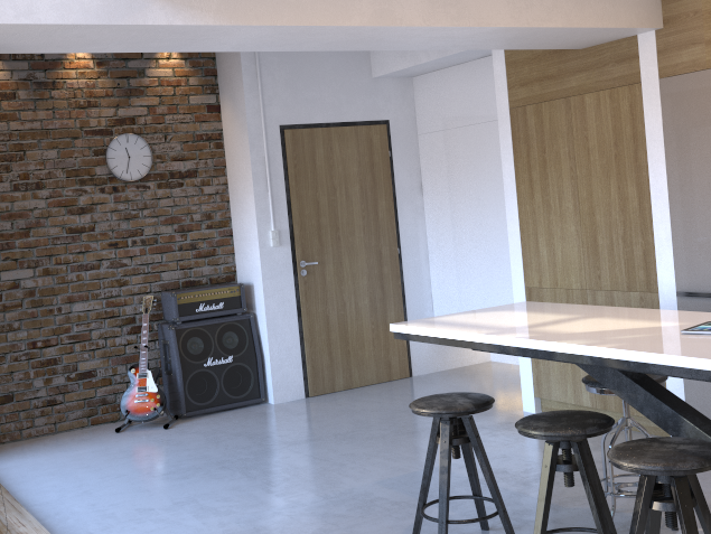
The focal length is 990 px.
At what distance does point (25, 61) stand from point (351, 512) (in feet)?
13.8

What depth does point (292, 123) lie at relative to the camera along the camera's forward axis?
7.67 meters

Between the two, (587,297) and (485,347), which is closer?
(485,347)

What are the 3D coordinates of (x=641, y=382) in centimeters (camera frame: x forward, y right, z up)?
(386, 109, -44)

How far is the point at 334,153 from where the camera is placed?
25.7ft

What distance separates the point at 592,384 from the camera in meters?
4.25

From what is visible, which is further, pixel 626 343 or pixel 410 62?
pixel 410 62

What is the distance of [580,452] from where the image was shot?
3.58 metres

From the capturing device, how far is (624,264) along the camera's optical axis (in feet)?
18.8

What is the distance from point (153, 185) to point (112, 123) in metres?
0.56

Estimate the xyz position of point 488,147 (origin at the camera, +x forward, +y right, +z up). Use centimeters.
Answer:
(749, 100, 90)

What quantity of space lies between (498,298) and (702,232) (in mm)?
2512

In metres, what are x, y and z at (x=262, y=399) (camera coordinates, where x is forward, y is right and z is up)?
(7.65, -0.72, -1.01)

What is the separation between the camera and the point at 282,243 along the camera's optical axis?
25.0 ft

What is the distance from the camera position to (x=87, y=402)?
24.1 ft

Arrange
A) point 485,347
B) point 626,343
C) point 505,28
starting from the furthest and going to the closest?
point 505,28 > point 485,347 > point 626,343

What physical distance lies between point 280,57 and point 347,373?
2.54 meters

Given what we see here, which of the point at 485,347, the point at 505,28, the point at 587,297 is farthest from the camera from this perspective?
the point at 587,297

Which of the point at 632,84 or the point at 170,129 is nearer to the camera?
the point at 632,84

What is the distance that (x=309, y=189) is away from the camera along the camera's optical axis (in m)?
7.74

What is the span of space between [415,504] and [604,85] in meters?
2.60

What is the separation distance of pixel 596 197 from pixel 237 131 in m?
2.99

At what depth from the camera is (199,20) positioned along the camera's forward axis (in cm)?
394
